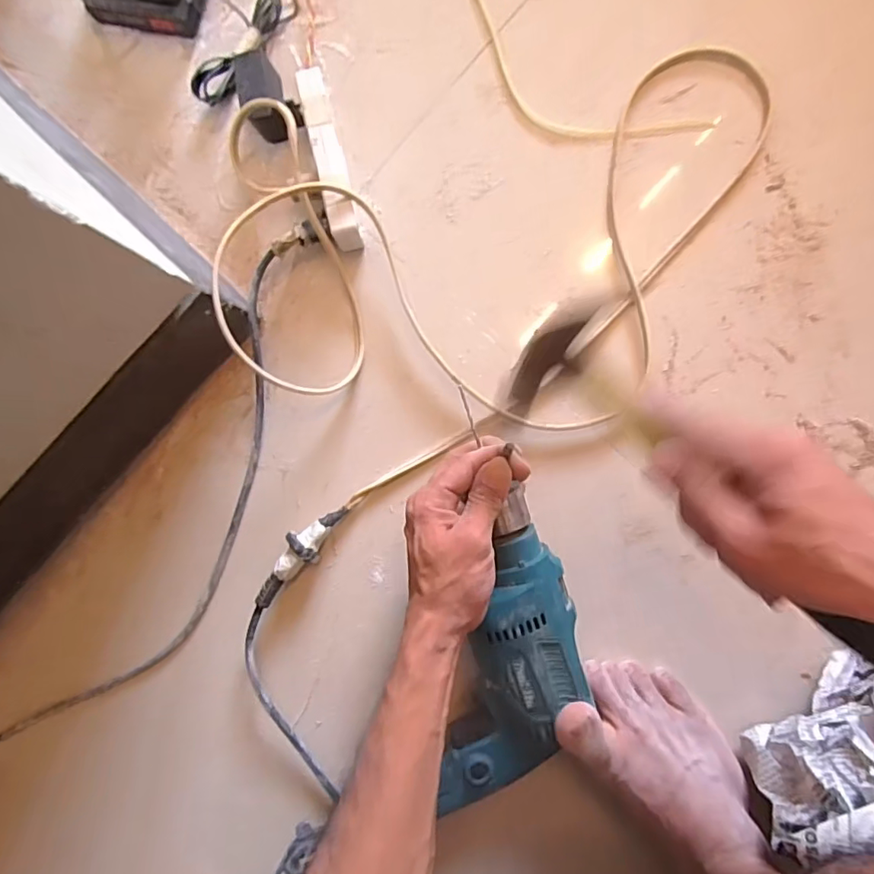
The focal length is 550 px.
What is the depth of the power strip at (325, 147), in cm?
47.5
